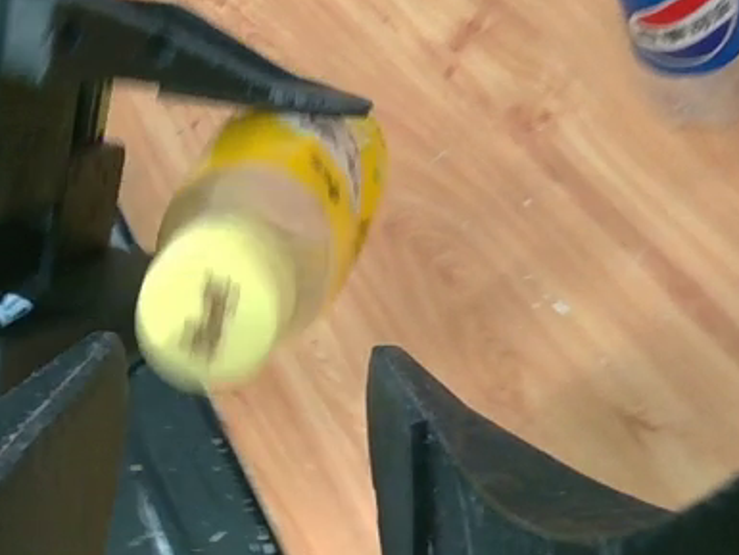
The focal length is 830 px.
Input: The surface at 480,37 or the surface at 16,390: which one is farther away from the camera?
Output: the surface at 480,37
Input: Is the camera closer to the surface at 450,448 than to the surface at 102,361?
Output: yes
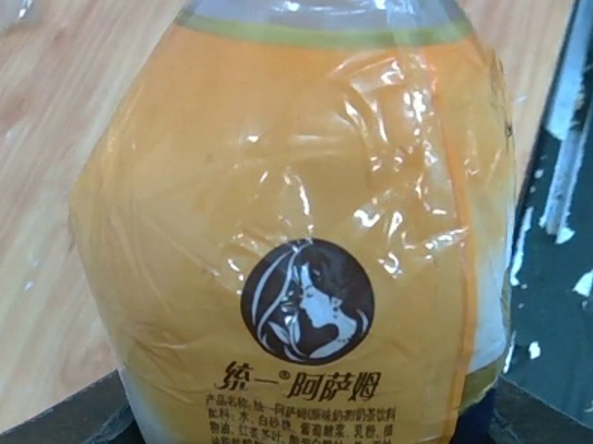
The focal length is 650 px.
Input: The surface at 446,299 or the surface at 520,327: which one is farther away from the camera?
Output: the surface at 520,327
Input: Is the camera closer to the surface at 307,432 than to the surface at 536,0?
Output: yes
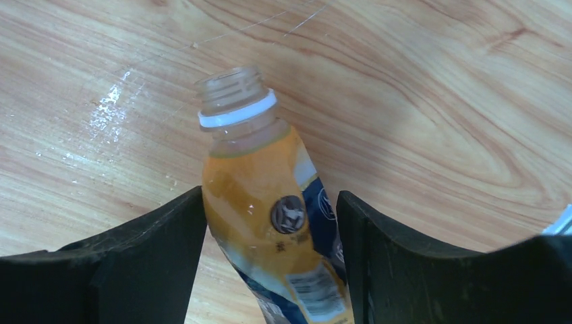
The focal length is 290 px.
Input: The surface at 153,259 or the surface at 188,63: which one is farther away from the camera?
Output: the surface at 188,63
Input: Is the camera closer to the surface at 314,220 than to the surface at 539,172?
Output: yes
